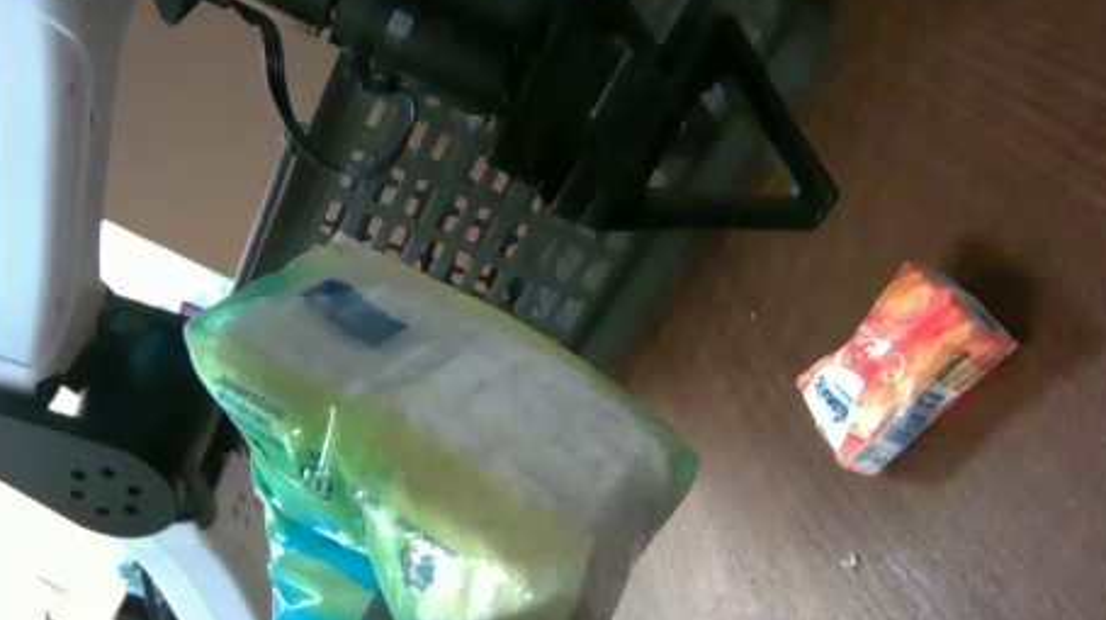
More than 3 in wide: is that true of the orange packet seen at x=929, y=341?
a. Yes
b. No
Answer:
b
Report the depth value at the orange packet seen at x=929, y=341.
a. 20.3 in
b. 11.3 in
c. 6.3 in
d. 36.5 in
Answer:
b
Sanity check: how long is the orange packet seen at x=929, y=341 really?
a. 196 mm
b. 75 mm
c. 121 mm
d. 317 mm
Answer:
b
